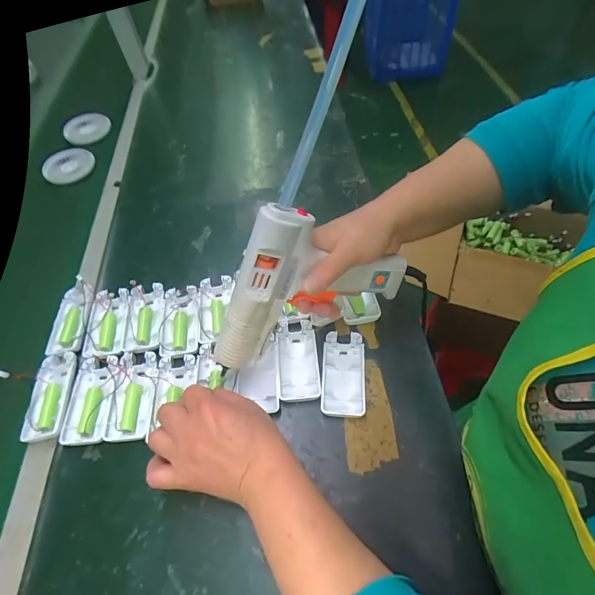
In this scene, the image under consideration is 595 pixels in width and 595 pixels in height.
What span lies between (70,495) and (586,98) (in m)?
0.58

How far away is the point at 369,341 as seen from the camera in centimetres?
42.7

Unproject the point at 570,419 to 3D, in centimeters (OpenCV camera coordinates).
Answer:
(17.0, 7.6, 22.4)

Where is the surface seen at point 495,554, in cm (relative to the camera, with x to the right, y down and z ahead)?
(12.8, 16.5, 23.2)

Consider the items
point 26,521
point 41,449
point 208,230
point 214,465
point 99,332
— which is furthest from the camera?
point 208,230

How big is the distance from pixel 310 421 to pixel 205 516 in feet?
0.43

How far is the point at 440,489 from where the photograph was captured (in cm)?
33.4

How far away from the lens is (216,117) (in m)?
0.73

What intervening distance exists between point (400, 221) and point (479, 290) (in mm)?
362

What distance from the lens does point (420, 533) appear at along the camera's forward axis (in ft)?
1.05

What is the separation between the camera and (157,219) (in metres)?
0.55

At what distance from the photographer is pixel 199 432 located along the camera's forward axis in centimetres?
30.2

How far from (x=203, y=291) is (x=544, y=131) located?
402 millimetres

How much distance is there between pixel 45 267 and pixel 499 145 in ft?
2.66

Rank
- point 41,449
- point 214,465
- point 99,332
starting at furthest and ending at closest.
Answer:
1. point 99,332
2. point 41,449
3. point 214,465

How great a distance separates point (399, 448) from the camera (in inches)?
14.03

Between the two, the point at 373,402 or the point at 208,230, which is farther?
the point at 208,230

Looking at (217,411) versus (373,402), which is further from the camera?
(373,402)

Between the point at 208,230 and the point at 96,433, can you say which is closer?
the point at 96,433

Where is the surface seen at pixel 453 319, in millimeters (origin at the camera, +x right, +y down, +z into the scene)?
(275, 39, 636)

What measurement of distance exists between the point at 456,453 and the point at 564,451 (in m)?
0.14

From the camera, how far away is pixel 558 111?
0.31 m

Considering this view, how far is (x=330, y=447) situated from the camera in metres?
0.36
